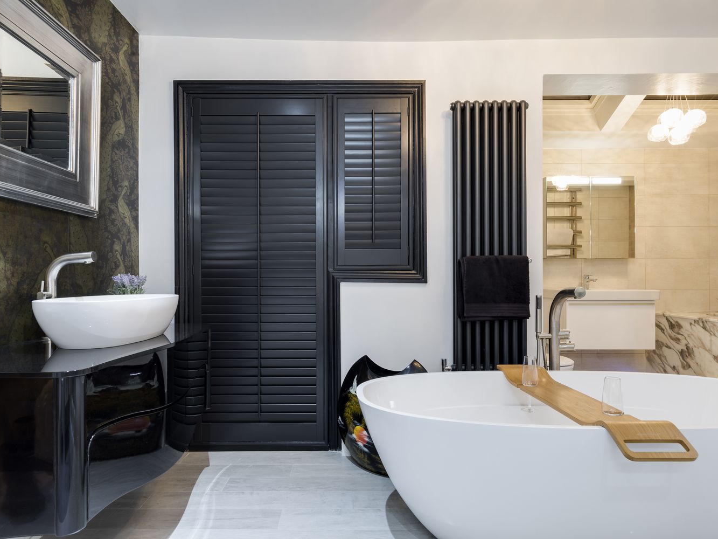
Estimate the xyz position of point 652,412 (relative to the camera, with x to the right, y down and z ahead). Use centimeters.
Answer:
(142, 69, 227)

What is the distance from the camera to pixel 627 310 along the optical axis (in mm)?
3941

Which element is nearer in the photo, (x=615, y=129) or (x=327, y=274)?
(x=327, y=274)

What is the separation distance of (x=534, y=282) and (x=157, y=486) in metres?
2.28

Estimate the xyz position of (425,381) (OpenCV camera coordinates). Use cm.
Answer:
(33, 55, 227)

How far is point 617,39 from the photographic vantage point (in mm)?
2739

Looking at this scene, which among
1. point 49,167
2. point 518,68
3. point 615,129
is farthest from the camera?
point 615,129

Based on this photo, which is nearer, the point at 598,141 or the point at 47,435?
the point at 47,435

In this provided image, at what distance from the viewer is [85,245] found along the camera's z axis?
214cm

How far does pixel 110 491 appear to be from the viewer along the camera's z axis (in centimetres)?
142

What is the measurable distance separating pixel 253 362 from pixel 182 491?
2.46 ft

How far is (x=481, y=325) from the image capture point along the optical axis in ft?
8.71

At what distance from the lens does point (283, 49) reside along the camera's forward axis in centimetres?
270

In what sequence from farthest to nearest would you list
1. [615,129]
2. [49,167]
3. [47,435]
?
[615,129], [49,167], [47,435]

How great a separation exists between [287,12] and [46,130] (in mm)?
1334

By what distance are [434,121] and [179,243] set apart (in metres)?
1.65

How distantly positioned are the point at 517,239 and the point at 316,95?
1427mm

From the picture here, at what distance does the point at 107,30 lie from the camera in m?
2.31

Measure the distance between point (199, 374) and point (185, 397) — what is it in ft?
0.51

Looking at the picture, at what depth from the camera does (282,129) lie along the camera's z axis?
105 inches

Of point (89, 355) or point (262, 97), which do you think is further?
point (262, 97)

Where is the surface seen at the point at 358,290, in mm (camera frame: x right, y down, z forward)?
(-5, 121, 2683)

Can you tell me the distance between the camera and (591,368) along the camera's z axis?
4.25m
